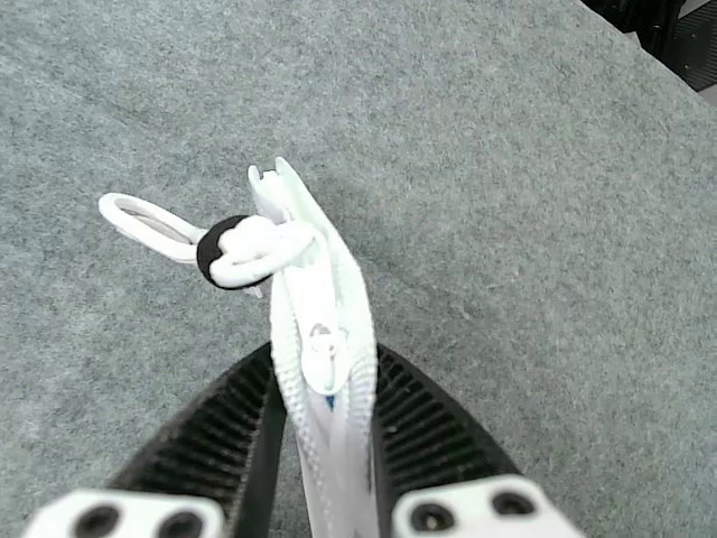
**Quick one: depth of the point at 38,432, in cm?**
About 26.8 centimeters

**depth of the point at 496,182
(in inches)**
About 15.0 inches

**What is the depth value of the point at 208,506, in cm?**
About 7.5 centimeters

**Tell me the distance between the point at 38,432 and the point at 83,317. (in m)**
About 0.062 meters

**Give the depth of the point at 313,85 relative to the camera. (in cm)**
About 34.2 centimeters

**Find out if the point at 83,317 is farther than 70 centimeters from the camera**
No

